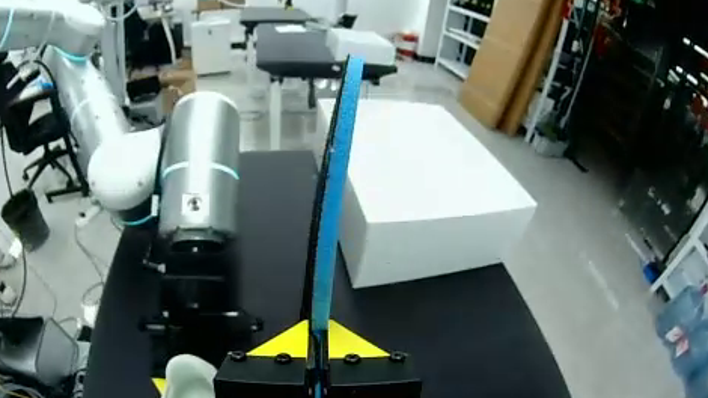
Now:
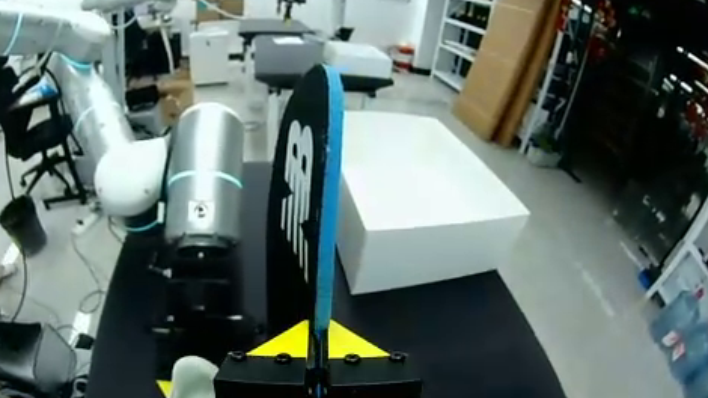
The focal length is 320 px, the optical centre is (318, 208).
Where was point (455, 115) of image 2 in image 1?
[460, 103]
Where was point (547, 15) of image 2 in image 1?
[552, 3]
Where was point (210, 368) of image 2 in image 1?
[205, 367]
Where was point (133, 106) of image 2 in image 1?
[134, 97]
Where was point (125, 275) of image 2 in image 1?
[121, 270]
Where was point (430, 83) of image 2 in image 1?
[434, 71]
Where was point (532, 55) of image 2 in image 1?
[537, 43]
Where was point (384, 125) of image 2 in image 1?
[389, 114]
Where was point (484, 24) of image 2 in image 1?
[488, 12]
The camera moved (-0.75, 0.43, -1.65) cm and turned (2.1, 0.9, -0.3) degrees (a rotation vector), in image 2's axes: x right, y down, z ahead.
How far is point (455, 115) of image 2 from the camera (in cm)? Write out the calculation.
In image 1: (460, 103)
Lens distortion: too large to triangulate
Depth by eye ≈ 337.8 cm
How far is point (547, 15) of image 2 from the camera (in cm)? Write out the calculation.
In image 1: (552, 3)
Lens distortion: too large to triangulate
Depth by eye ≈ 201.2 cm
